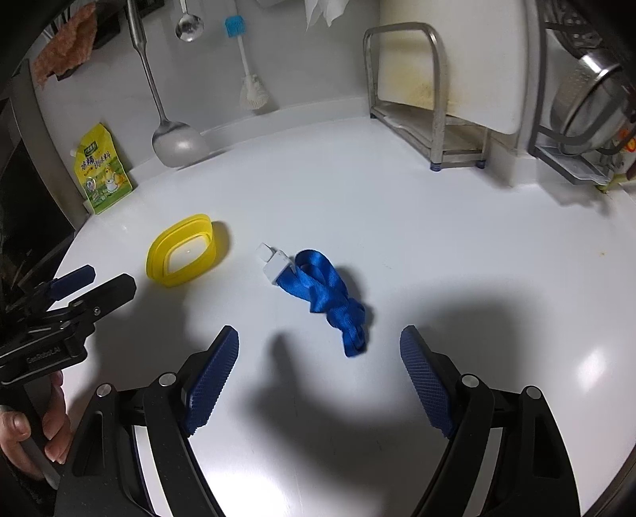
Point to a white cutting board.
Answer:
(474,73)

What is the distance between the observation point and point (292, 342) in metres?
0.14

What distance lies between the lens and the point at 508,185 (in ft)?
0.67

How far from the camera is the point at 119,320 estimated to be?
169 millimetres

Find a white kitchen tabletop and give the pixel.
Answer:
(437, 247)

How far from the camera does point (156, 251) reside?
195mm

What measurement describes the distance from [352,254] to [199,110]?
14.83 inches

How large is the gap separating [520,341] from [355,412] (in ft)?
0.37

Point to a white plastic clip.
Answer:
(276, 266)

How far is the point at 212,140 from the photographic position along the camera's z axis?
359mm

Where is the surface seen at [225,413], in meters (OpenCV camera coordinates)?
(-0.054, 0.081, 0.116)

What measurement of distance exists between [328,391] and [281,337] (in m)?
0.04

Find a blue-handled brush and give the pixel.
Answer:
[253, 93]

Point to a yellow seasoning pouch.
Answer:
(103, 175)

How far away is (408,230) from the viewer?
182 mm

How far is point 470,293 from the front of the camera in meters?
0.14

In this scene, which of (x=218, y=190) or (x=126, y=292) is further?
(x=218, y=190)

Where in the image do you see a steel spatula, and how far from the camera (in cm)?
(175,141), 29.0 cm

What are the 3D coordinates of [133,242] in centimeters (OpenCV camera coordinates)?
(-23.6, -3.7, 24.4)

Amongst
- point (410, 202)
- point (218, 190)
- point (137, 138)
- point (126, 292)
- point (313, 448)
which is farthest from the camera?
point (137, 138)

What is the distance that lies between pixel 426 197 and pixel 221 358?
0.686ft

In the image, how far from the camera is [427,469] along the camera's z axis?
0.08 meters

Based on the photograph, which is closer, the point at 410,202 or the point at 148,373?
the point at 148,373
